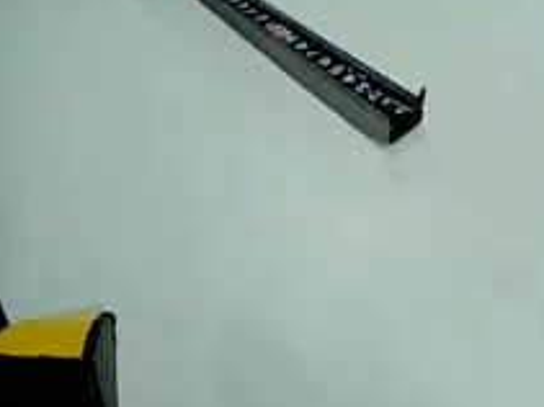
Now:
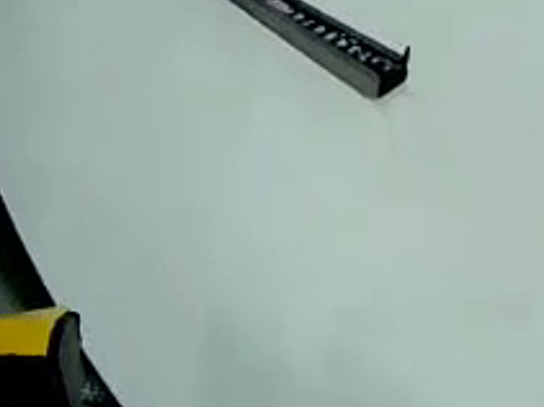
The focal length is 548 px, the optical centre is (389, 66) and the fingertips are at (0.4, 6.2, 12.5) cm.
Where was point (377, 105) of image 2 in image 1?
[387, 152]
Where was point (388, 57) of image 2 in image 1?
[400, 98]
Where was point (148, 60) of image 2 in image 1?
[135, 89]
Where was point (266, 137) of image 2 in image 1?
[262, 186]
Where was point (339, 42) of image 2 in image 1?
[346, 77]
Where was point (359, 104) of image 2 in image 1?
[369, 150]
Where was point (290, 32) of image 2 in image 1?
[292, 63]
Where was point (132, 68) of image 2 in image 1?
[118, 97]
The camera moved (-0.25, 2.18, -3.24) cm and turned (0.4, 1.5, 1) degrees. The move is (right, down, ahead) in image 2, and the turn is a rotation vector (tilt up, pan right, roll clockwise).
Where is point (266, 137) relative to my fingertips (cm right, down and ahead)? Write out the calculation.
Match in image 1: (262, 186)
Lens distortion: small
Corrected for the turn = (262, 186) rotated by (-0.4, -1.5, -1) degrees = (249, 193)
Parallax in y = 193 - 137 = 56 px
Pixels from centre = 193 - 66 = 127 px
Depth = (focal length * move down - pixels from centre * move ahead) / parallax = (548 * 2.18 - 127 * (-3.24)) / 56 = (1194.64 - (-411.48)) / 56 = 1606.12 / 56 = 28.7 cm
Right of the camera = (x - centre x) * depth / focal length = (266 - 389) * 28.7 / 548 = -6.4 cm
Down from the camera = (y - centre y) * depth / focal length = (137 - 66) * 28.7 / 548 = 3.7 cm
Offset = (right, down, depth) - fingertips = (-6.4, 3.7, 28.7) - (0.4, 6.2, 12.5) = (-6.8, -2.5, 16.2) cm
Between the fingers? no
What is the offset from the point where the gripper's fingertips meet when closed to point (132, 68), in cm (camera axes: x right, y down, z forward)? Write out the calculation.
Match in image 1: (118, 97)
Lens distortion: too large to triangulate
Estimated depth ≈ 32.2 cm
Right of the camera ≈ -16.3 cm
Down from the camera ≈ 0.1 cm
Offset = (right, down, depth) - fingertips = (-16.3, 0.1, 32.2) - (0.4, 6.2, 12.5) = (-16.7, -6.1, 19.7) cm
Between the fingers? no
